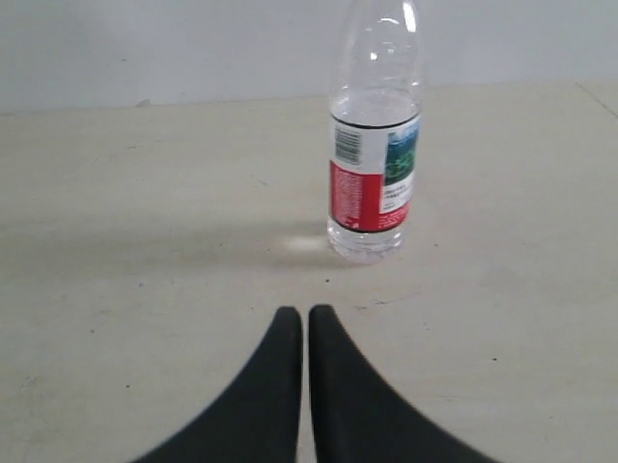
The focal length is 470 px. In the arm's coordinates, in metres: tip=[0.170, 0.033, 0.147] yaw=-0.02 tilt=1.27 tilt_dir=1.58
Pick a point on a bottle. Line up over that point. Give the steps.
Bottle: at (377, 92)
Where the gripper would land: below the image
Gap right in the image ≈ 0.045 m
Gap up in the image ≈ 0.218 m
Image right, in the arm's axes = (cos(yaw), sin(yaw)) = (cos(-0.02), sin(-0.02)) = (1.000, -0.020)
Image up, in the arm's axes = (-sin(yaw), cos(yaw)) = (0.020, 1.000)
Move = gap right × image right + gap up × image up = 0.045 × (1.000, -0.020) + 0.218 × (0.020, 1.000) = (0.049, 0.217) m
Target = tip + move = (0.170, 0.033) + (0.049, 0.217) = (0.219, 0.250) m
Length of the move = √(0.049² + 0.217²) = 0.222 m
Lined up before the move (within 0.02 m)? 0.222 ≥ 0.02, so no
